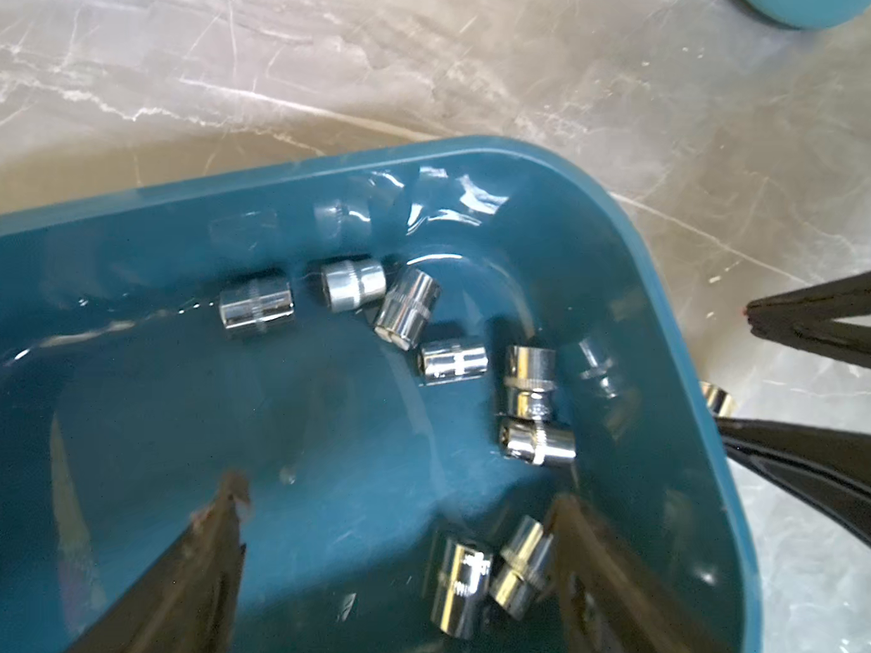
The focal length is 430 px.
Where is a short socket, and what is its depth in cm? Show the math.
Pixel: (402, 319)
Endpoints: (389, 341), (425, 273)
Size in the image = sqrt((425 - 389)^2 + (341 - 273)^2) = 77 px
True size ≈ 2.8 cm
Depth = focal length * true size / size in the image = 430 * 2.8 / 77 = 15.6 cm
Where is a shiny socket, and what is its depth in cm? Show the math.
Pixel: (465, 565)
Endpoints: (435, 582), (485, 596)
Size in the image = sqrt((485 - 435)^2 + (596 - 582)^2) = 52 px
True size ≈ 1.7 cm
Depth = focal length * true size / size in the image = 430 * 1.7 / 52 = 14.1 cm
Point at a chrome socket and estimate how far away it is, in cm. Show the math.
Pixel: (448, 359)
Endpoints: (418, 365), (487, 356)
Size in the image = sqrt((487 - 418)^2 + (365 - 356)^2) = 70 px
True size ≈ 2.7 cm
Depth = focal length * true size / size in the image = 430 * 2.7 / 70 = 16.6 cm
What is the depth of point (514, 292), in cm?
18.2
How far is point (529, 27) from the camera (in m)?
0.217
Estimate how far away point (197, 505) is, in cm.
15.0
